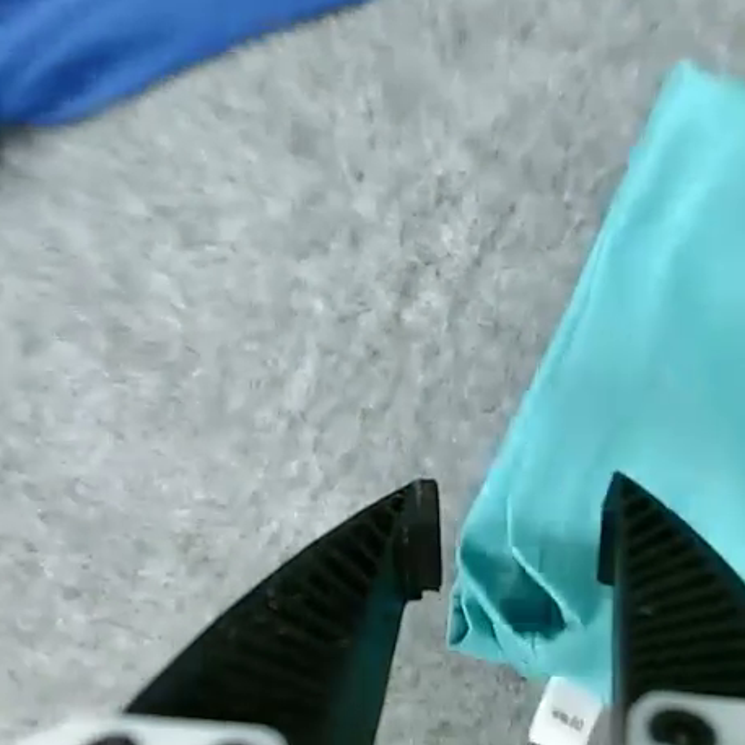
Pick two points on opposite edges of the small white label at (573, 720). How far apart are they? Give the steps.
Real span: about 1.7 cm
Opposite edges: (539, 704), (593, 730)
Apparent span = sqrt((593 - 539)^2 + (730 - 704)^2) = 60 px
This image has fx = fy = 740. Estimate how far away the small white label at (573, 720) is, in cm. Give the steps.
Depth = focal length * real span / apparent span = 740 * 1.7 / 60 = 21.0 cm
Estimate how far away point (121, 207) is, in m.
0.160
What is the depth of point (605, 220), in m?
0.161
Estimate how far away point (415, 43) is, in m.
0.150
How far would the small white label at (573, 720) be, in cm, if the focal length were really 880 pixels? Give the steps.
Depth = focal length * real span / apparent span = 880 * 1.7 / 60 = 24.9 cm
